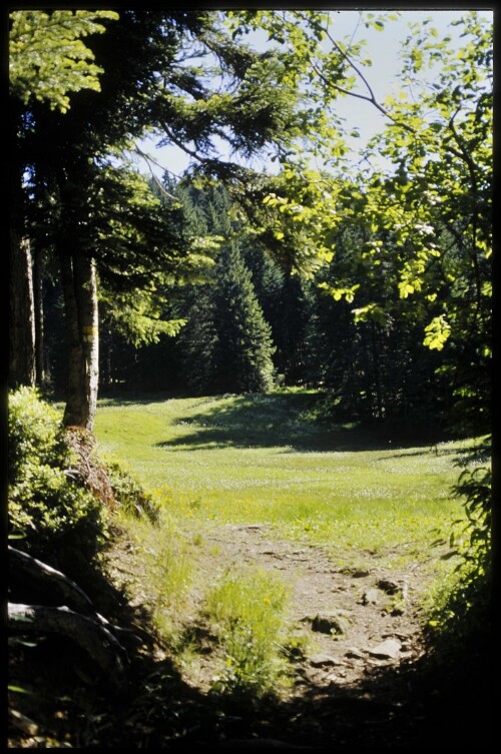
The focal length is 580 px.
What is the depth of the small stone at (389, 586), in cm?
826.6
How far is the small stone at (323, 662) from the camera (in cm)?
613.1
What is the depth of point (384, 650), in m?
6.297
